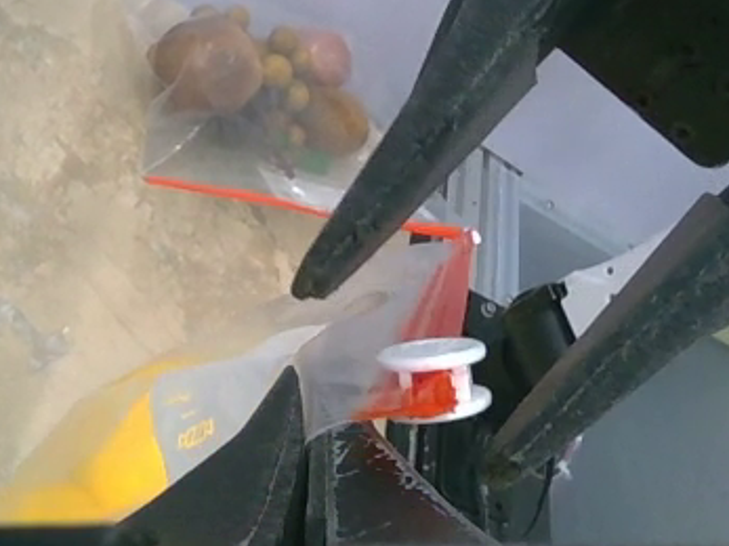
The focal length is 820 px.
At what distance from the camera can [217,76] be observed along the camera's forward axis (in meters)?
0.591

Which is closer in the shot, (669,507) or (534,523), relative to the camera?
(534,523)

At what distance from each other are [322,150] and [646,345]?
570mm

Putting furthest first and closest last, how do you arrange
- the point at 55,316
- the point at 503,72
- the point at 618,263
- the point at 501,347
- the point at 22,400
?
the point at 501,347 > the point at 618,263 > the point at 55,316 > the point at 22,400 > the point at 503,72

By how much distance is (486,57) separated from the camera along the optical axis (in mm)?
111

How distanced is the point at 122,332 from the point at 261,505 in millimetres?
474

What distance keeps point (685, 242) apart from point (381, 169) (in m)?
0.045

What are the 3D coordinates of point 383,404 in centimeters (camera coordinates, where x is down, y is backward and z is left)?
(1.8, -11.4, -0.3)

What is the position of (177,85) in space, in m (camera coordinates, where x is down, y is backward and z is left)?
(-0.136, -0.587, 0.136)

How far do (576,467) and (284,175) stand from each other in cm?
35.4

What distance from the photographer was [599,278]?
0.556m

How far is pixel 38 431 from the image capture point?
1.556 ft

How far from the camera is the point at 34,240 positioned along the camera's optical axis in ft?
1.734

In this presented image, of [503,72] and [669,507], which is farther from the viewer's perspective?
[669,507]

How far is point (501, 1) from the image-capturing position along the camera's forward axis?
0.108 m

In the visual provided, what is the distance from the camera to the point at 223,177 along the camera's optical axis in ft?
1.944

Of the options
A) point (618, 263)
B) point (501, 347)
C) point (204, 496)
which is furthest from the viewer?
point (501, 347)

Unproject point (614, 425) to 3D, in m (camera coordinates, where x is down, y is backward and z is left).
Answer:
(0.141, -0.766, -0.232)

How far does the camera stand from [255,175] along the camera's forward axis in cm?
60.7

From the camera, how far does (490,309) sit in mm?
726

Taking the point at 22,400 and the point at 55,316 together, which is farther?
the point at 55,316

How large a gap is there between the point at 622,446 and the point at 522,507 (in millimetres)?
157

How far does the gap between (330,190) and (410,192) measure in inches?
20.55
